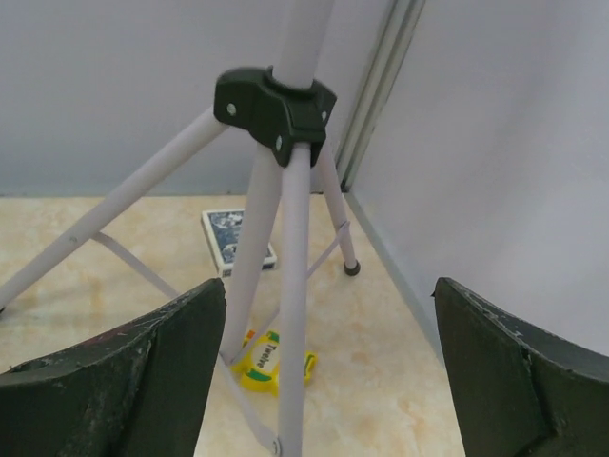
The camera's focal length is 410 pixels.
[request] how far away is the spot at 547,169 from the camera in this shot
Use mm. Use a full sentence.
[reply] In this image, the depth of the spot at 547,169 is roughly 356 mm.
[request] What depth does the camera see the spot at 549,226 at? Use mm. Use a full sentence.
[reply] Measured from the camera, the spot at 549,226 is 356 mm away.
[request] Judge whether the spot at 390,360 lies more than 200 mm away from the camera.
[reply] Yes.
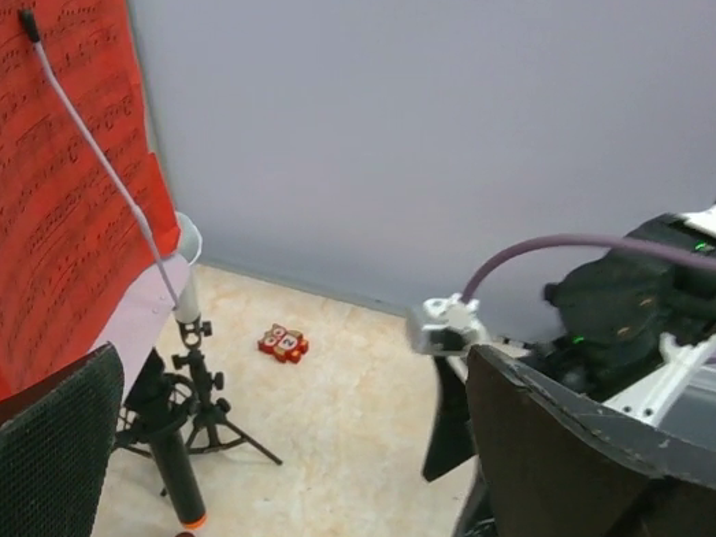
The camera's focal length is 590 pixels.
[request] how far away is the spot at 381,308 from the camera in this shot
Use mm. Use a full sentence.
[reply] In this image, the depth of the spot at 381,308 is roughly 1008 mm.
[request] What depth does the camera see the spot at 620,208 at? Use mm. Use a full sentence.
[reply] Measured from the camera, the spot at 620,208 is 827 mm away.
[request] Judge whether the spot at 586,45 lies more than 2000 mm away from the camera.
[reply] No.
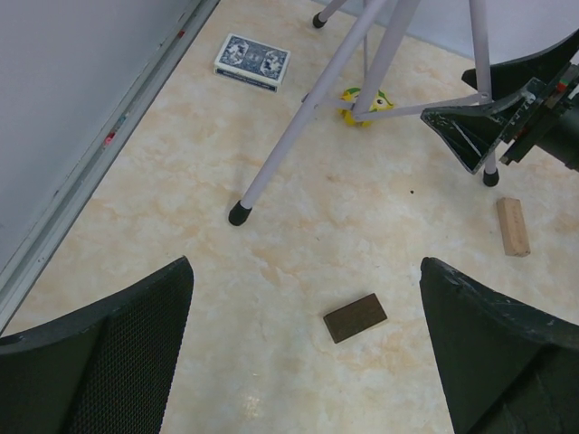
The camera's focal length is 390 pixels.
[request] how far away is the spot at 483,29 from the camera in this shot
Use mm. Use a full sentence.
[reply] In this image, the depth of the spot at 483,29 is roughly 346 mm.
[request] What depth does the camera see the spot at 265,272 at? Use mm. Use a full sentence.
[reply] Measured from the camera, the spot at 265,272 is 420 mm away.
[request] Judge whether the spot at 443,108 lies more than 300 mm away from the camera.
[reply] Yes.
